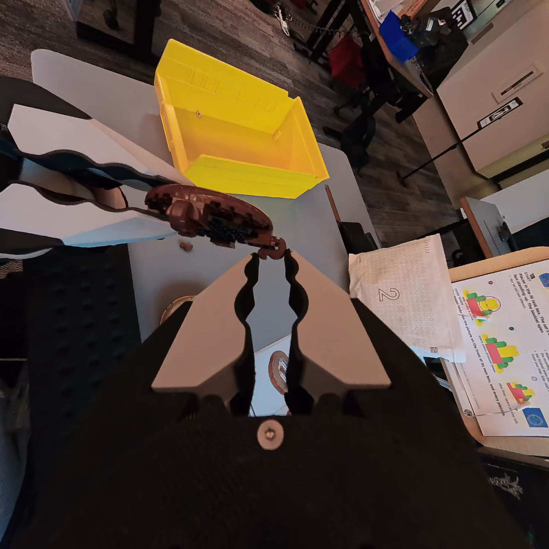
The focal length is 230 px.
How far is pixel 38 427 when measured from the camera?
0.726 ft

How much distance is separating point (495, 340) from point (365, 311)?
1.694ft

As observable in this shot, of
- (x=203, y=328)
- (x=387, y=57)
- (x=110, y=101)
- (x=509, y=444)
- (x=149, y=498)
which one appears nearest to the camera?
(x=149, y=498)

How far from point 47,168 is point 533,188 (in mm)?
4890

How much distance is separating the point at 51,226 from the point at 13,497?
347 mm

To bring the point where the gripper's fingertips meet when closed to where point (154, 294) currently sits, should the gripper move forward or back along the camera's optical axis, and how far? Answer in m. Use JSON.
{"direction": "forward", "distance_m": 0.177}

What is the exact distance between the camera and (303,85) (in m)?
2.275

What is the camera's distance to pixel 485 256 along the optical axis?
51.56 inches

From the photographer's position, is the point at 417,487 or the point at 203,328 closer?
the point at 417,487

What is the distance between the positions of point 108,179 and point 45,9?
1.799 m

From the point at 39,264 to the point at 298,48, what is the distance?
10.685 feet

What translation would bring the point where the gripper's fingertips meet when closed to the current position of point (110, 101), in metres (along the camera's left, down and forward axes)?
(0.270, -0.274, 0.229)

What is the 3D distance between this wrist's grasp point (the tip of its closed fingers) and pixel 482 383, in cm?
52.9

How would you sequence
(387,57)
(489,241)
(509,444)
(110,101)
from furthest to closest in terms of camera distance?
(387,57), (489,241), (509,444), (110,101)

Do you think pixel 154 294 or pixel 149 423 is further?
pixel 154 294

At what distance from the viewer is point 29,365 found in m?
0.230

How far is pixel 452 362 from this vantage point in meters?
0.457

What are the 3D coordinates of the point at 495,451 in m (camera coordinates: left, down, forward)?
(-0.386, 0.309, 0.401)

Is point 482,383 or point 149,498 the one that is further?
point 482,383

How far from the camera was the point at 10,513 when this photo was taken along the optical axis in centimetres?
25.2

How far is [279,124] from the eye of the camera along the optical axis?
0.570 m

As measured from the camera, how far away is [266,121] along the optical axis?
1.797 ft

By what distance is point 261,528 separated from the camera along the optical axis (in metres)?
0.039

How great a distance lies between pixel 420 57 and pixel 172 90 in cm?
279.6

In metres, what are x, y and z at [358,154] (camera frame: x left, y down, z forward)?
(-0.805, -1.153, 2.209)

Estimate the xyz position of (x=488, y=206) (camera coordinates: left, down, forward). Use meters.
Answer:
(-1.527, -0.489, 1.644)

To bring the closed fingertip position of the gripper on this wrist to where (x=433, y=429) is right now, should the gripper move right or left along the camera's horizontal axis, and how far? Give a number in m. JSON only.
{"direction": "right", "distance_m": 0.039}
